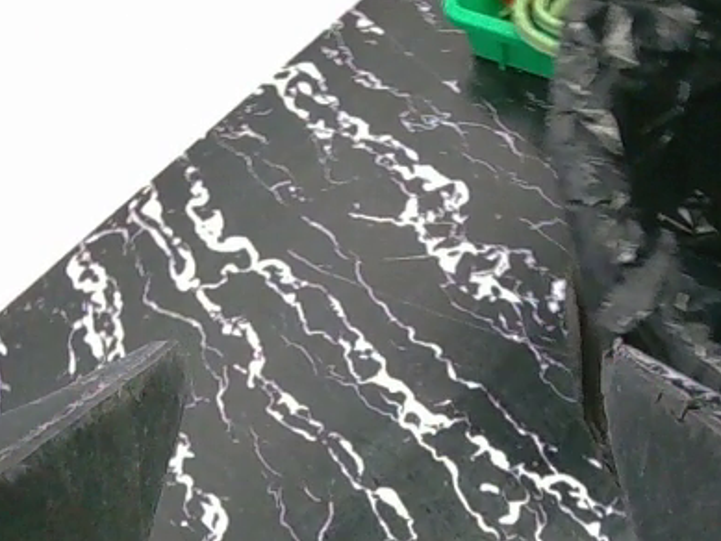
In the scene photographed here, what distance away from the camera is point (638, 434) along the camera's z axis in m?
0.124

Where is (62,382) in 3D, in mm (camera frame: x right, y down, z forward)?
(-233, 88, 575)

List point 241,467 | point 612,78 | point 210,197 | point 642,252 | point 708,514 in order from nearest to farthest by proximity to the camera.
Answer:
1. point 708,514
2. point 642,252
3. point 612,78
4. point 241,467
5. point 210,197

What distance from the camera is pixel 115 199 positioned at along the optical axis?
0.619 m

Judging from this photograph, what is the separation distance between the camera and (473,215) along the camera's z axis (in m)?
0.535

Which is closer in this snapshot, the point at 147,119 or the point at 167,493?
the point at 167,493

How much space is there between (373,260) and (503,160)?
0.125m

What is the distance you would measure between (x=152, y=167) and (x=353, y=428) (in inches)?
11.38

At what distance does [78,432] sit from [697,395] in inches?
3.62

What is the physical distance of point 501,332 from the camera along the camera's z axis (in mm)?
497

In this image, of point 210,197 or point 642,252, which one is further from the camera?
point 210,197

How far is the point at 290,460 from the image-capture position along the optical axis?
50.4 cm

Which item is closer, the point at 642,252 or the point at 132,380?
the point at 132,380

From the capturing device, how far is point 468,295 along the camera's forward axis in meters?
0.514

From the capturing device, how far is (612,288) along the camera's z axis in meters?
0.206

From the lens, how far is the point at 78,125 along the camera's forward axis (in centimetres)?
54.5

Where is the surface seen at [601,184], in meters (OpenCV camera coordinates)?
(0.076, -0.027, 0.223)

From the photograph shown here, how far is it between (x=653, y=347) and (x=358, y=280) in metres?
0.347

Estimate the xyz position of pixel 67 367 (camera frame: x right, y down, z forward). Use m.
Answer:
(-0.230, 0.077, 0.579)

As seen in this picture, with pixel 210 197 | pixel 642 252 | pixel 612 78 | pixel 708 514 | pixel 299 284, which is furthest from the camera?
pixel 210 197

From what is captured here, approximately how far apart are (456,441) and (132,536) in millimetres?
374

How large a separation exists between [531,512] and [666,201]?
0.209 metres

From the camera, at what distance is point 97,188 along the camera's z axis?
0.598 meters
